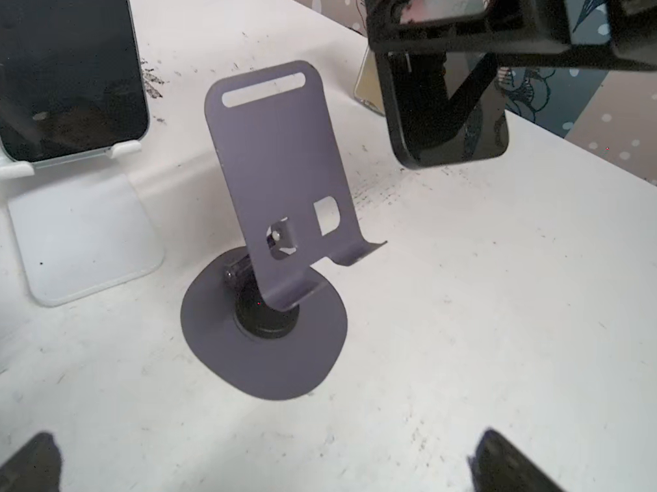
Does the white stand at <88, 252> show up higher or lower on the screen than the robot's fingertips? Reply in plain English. In the picture, the white stand at <88, 252> appears higher than the robot's fingertips.
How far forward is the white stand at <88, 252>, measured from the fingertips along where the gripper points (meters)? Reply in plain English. Only counting the approach direction, the white stand at <88, 252> is forward of the fingertip plane by 0.134 meters.
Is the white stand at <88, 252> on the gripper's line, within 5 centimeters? no
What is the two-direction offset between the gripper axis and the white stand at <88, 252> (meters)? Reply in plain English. To line the gripper up with the white stand at <88, 252> in its own frame, it should move 0.089 meters to the left and 0.038 meters down.
